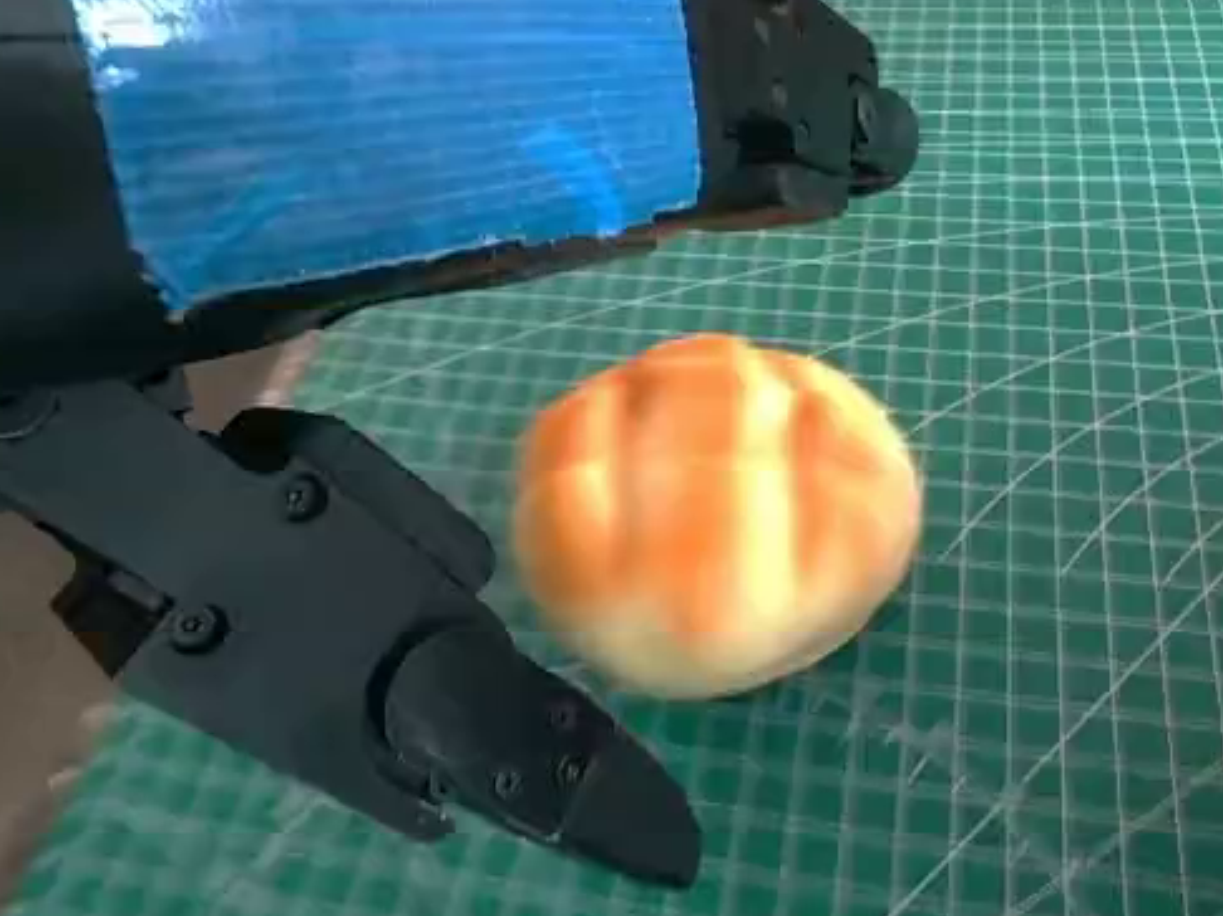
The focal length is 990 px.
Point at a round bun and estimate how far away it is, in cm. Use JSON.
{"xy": [713, 514], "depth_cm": 16.7}
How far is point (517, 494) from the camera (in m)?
0.183
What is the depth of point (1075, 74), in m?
0.307
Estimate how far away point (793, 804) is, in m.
0.180
